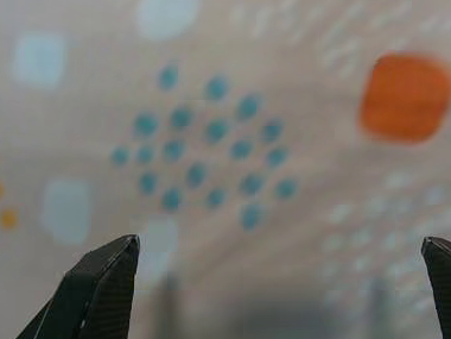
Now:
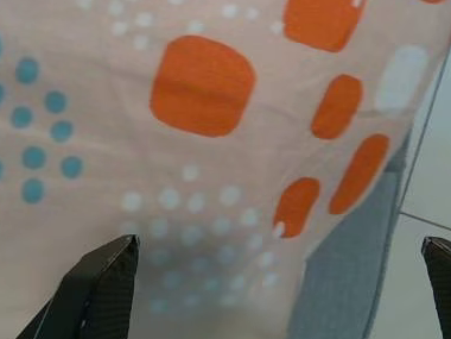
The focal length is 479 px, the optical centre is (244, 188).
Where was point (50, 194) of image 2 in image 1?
[265, 215]
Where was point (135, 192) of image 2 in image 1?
[344, 208]
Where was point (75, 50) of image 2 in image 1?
[287, 83]
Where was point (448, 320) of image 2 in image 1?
on the gripper
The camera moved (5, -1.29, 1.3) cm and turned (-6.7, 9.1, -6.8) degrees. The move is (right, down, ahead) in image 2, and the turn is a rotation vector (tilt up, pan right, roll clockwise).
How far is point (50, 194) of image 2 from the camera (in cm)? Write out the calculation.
Same point in image 1: (265, 215)
Lens distortion: small
Corrected for the turn = (265, 215) rotated by (6.7, -9.1, 6.8) degrees = (189, 157)
Shift in x = 189 - 50 = 139 px
Pixels from centre = 189 - 244 = -55 px
Depth = (focal length · move right - pixels from centre · move ahead) / shift = (479 · 5 - (-55) · 1.3) / 139 = (2395 - (-71.5)) / 139 = 2466.5 / 139 = 17.7 cm
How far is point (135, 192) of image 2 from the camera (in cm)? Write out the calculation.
Same point in image 1: (344, 208)
Lens distortion: small
Corrected for the turn = (344, 208) rotated by (6.7, -9.1, 6.8) degrees = (267, 159)
Shift in x = 267 - 135 = 132 px
Pixels from centre = 267 - 244 = 23 px
Depth = (focal length · move right - pixels from centre · move ahead) / shift = (479 · 5 - 23 · 1.3) / 132 = (2395 - 29.9) / 132 = 2365.1 / 132 = 17.9 cm
